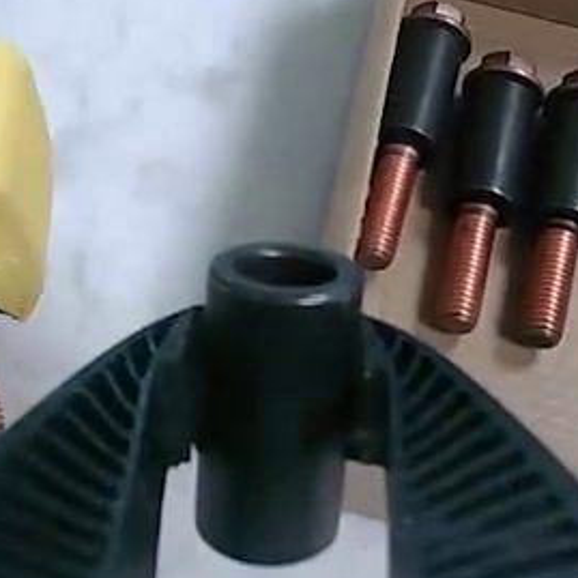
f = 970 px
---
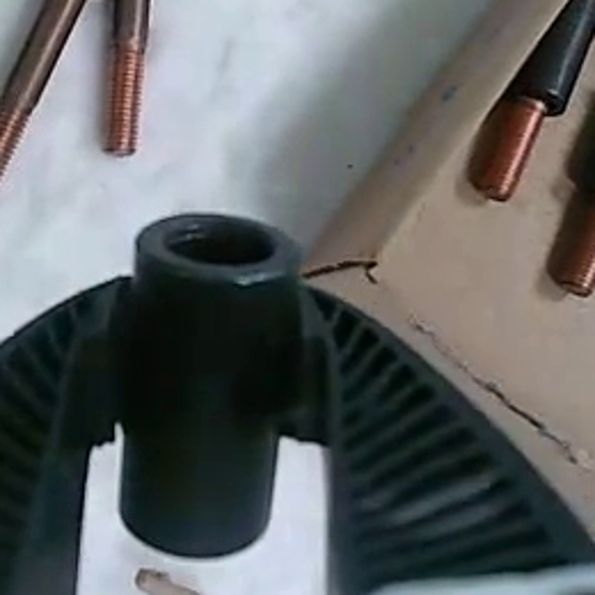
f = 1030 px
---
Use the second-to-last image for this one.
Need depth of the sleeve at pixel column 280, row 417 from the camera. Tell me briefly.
It's 12.0 cm away.
